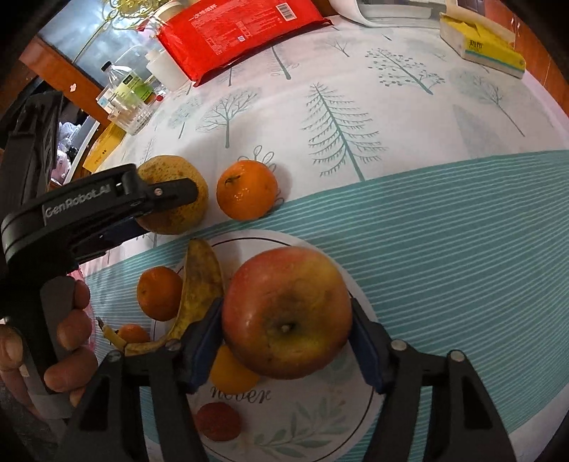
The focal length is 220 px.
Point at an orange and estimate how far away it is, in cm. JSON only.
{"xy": [246, 193], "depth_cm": 13.7}
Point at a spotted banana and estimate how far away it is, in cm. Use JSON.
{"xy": [197, 284], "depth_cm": 13.2}
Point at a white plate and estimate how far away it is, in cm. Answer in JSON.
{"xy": [320, 419], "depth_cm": 10.6}
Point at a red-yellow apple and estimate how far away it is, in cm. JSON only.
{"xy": [286, 313], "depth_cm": 8.3}
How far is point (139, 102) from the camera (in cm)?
31.4
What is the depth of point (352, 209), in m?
0.141
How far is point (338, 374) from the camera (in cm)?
11.3
